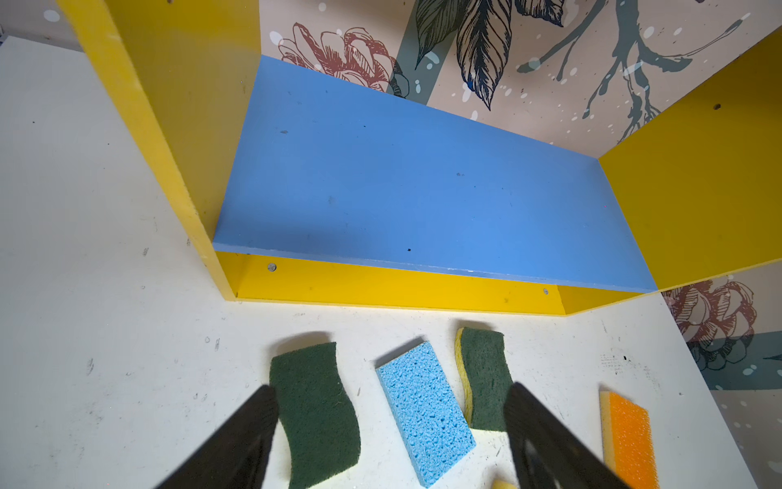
### dist the green sponge at (x=484, y=374) to the light blue rectangular sponge at (x=438, y=439)? (Unit: millimetres) Tell me briefly.
Estimated: 92 mm.

### To pick up the light blue rectangular sponge at (x=438, y=439), how wide is it across? (Unit: millimetres) Tell me briefly.
76 mm

### What distance separates the green sponge at (x=484, y=374) from the camera? (Unit: millimetres) Tell me briefly.
Around 348 mm.

